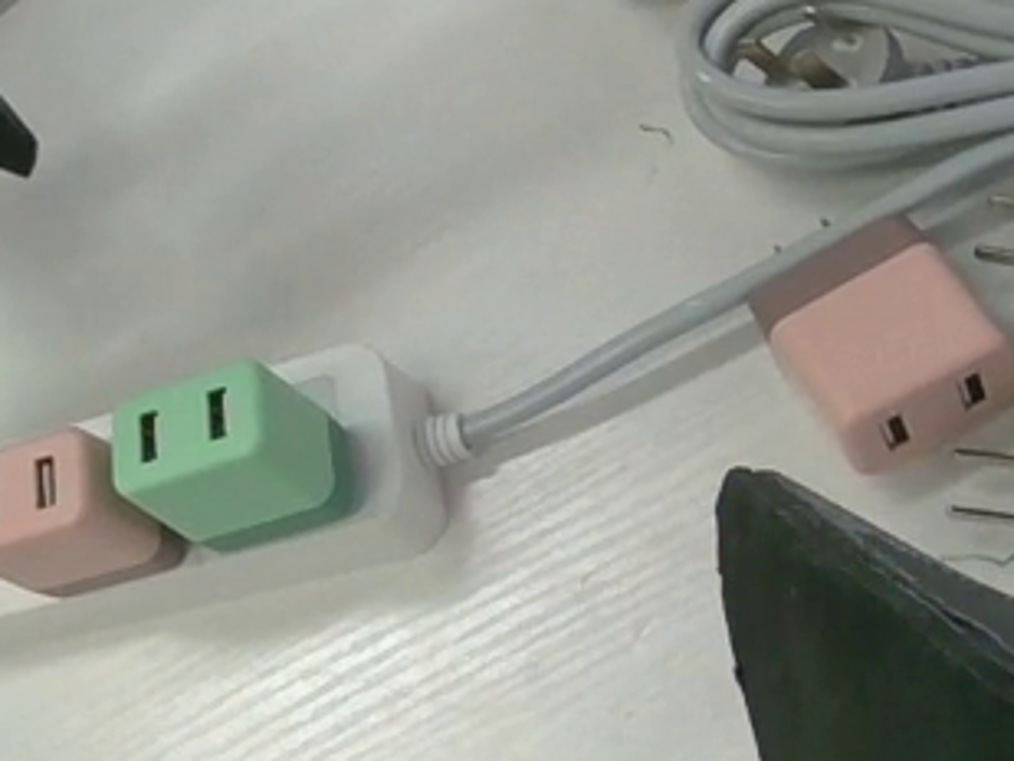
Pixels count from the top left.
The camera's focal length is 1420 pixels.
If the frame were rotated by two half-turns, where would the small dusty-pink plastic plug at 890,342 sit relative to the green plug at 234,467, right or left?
right
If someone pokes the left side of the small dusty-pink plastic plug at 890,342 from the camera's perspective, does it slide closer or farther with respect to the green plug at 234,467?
farther
